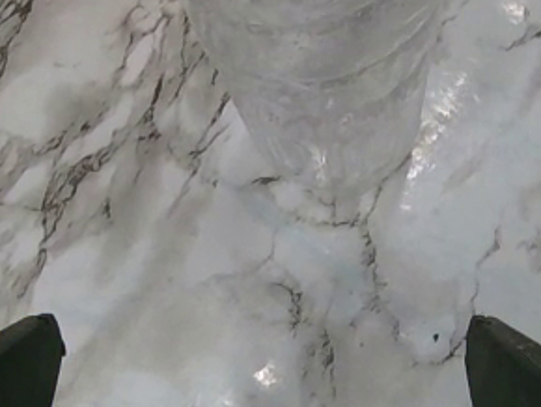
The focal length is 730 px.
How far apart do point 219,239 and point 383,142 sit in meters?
0.082

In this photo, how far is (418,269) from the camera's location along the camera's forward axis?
0.891 feet

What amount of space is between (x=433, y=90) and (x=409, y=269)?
7.2cm

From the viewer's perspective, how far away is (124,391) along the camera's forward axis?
0.897 ft

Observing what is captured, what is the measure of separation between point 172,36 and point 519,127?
14.4cm

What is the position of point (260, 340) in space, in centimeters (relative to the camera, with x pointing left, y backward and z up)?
(0.4, -27.2, -5.1)

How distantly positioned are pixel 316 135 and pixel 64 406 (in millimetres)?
150

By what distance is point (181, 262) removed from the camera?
0.283m

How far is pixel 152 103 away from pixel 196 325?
0.302 ft

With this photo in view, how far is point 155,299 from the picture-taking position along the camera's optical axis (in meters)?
0.280

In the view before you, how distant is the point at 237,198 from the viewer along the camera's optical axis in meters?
0.286

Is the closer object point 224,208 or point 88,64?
point 224,208

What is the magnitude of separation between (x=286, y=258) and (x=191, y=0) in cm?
14.5

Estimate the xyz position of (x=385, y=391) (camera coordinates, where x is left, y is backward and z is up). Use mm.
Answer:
(-42, -262, -68)

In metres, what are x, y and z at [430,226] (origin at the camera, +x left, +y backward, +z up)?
(-0.060, -0.275, -0.009)

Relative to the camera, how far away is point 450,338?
0.264m

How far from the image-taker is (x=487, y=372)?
134mm

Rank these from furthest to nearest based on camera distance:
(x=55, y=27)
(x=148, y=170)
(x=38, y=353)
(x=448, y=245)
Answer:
(x=55, y=27), (x=148, y=170), (x=448, y=245), (x=38, y=353)

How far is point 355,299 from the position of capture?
272 mm

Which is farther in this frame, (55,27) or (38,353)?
(55,27)

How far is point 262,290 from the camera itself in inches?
10.89

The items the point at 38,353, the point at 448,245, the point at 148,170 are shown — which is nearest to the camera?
the point at 38,353
